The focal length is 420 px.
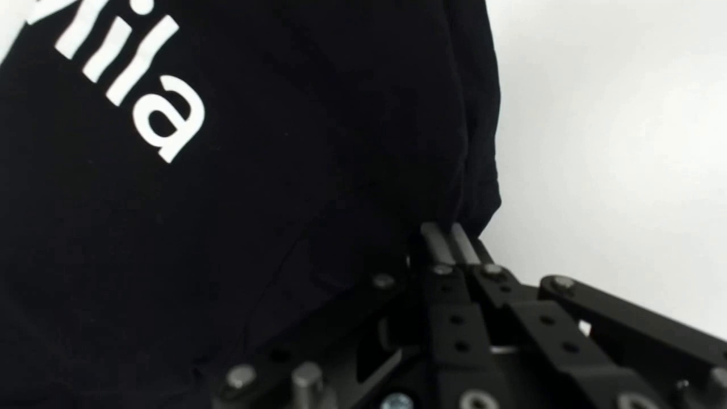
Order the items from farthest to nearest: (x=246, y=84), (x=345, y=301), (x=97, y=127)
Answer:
1. (x=97, y=127)
2. (x=246, y=84)
3. (x=345, y=301)

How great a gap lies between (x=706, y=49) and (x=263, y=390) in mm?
236

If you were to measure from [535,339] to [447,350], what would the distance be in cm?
2.1

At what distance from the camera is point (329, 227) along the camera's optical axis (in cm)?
21.5

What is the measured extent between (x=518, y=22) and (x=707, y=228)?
0.14m

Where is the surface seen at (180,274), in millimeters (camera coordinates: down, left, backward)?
(41, 108, -246)

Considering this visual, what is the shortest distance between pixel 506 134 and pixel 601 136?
46 mm

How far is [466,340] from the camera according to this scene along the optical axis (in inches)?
3.58

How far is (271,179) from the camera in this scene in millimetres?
223

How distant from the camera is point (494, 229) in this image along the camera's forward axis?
0.24 m

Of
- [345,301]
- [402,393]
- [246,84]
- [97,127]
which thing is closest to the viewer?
[402,393]

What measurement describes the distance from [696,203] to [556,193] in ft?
0.22

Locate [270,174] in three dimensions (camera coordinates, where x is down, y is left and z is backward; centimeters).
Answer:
(-1.7, 5.0, -22.2)

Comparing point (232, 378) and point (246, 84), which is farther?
point (246, 84)

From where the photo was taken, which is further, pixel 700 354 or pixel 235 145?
pixel 235 145

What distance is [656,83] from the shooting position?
0.20 metres

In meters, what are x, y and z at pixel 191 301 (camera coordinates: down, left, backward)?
(0.057, 0.102, -0.247)

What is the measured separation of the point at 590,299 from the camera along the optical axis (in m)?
0.11

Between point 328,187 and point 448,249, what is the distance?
3.45 inches

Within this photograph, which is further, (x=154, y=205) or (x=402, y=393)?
(x=154, y=205)

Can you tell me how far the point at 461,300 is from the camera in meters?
0.11

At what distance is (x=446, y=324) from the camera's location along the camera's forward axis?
9.6 centimetres

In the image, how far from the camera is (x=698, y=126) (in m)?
0.20
